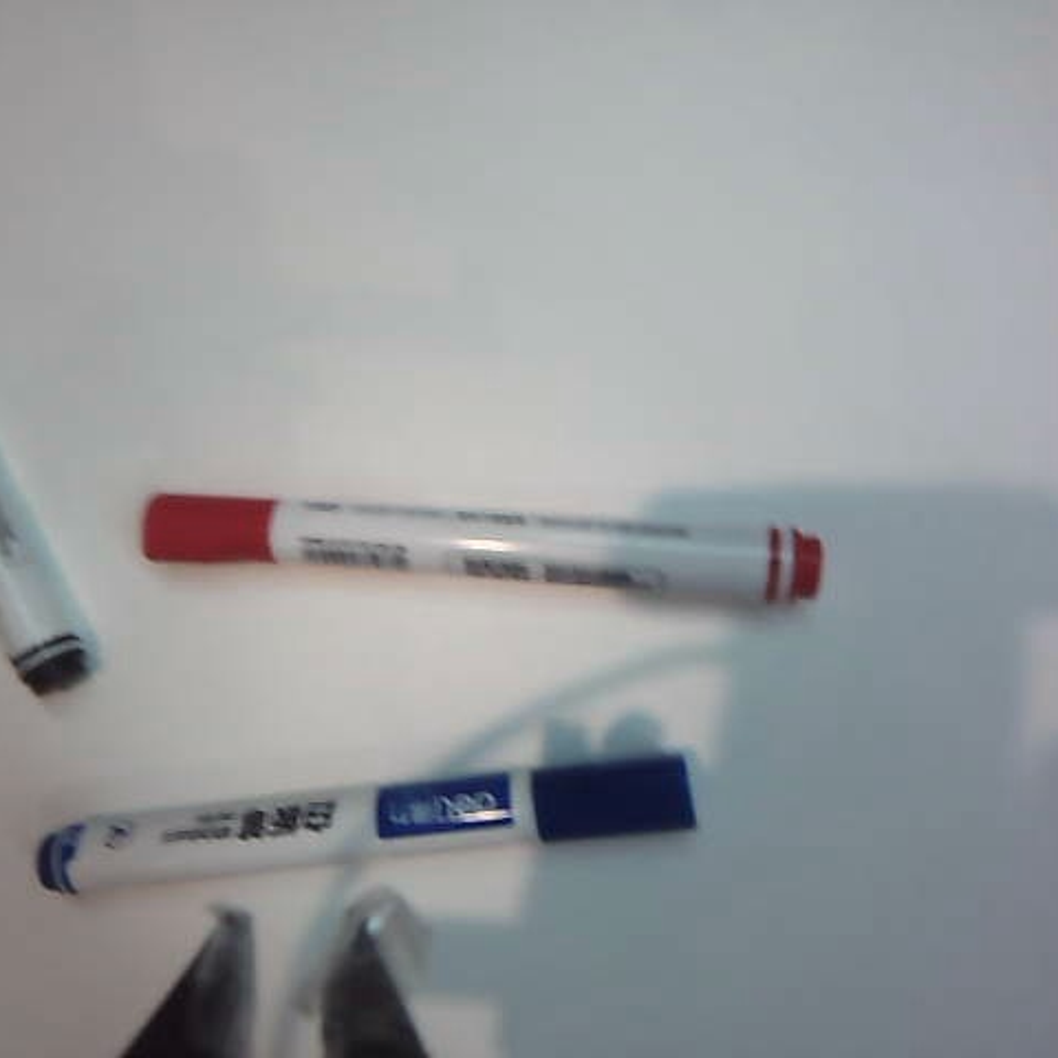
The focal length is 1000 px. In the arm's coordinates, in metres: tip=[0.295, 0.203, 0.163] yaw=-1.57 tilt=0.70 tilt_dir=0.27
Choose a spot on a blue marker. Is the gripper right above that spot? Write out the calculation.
Blue marker: pixel (607, 799)
Where the gripper would land: (474, 771)
Offset right in the picture ≈ 0.027 m
Offset up in the picture ≈ -0.004 m
Picture right, in the arm's axes = (cos(yaw), sin(yaw)) = (cos(-1.57), sin(-1.57)) = (0.001, -1.000)
Picture up, in the arm's axes = (-sin(yaw), cos(yaw)) = (1.000, 0.001)
Move = offset right × picture right + offset up × picture up = 0.027 × (0.001, -1.000) + (-0.004) × (1.000, 0.001) = (-0.004, -0.027) m
Goal = tip + move = (0.295, 0.203) + (-0.004, -0.027) = (0.291, 0.176) m
Length of the move = √((-0.004)² + (-0.027)²) = 0.027 m
Lined up (within 0.02 m)? 0.027 ≥ 0.02, so no
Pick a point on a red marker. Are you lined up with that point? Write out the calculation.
Red marker: pixel (772, 563)
Where the gripper would land: (474, 771)
Offset right in the picture ≈ 0.059 m
Offset up in the picture ≈ 0.044 m
Picture right, in the arm's axes = (cos(yaw), sin(yaw)) = (cos(-1.57), sin(-1.57)) = (0.001, -1.000)
Picture up, in the arm's axes = (-sin(yaw), cos(yaw)) = (1.000, 0.001)
Move = offset right × picture right + offset up × picture up = 0.059 × (0.001, -1.000) + 0.044 × (1.000, 0.001) = (0.044, -0.059) m
Goal = tip + move = (0.295, 0.203) + (0.044, -0.059) = (0.339, 0.144) m
Length of the move = √(0.044² + (-0.059)²) = 0.074 m
Lined up (within 0.02 m)? 0.074 ≥ 0.02, so no
